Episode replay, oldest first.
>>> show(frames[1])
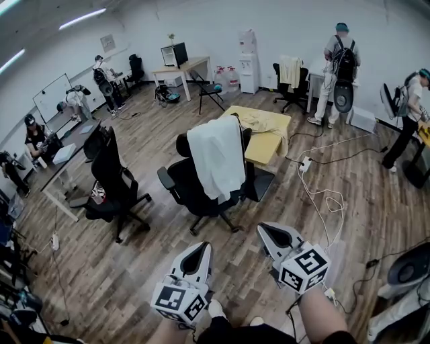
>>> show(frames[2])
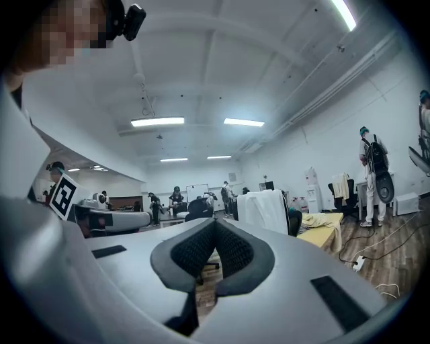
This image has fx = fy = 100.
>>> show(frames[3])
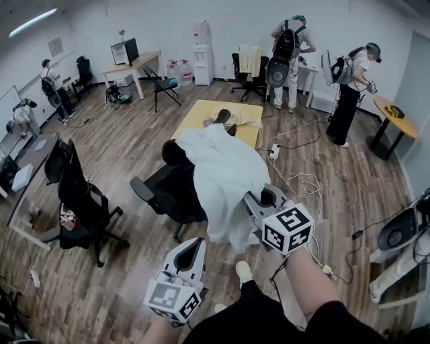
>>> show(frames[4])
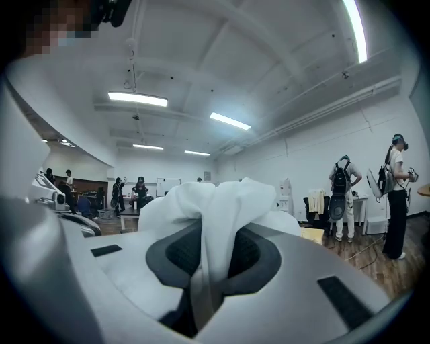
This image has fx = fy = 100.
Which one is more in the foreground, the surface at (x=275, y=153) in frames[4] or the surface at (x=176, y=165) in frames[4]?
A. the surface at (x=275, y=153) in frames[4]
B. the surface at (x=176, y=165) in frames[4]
A
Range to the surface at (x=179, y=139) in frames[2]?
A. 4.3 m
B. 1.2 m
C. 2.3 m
A
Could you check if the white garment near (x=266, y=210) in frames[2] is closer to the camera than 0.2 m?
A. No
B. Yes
A
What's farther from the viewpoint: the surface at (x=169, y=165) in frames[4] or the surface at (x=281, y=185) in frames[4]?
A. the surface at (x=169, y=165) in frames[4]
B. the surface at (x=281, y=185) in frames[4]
A
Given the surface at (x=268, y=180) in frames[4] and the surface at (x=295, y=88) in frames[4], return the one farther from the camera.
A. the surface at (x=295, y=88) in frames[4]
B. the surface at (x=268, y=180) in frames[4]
B
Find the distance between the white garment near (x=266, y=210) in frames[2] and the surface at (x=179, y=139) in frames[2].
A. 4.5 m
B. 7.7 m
A
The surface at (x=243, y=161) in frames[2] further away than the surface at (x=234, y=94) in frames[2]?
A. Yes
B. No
A
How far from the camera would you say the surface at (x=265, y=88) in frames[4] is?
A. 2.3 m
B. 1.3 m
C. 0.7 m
A
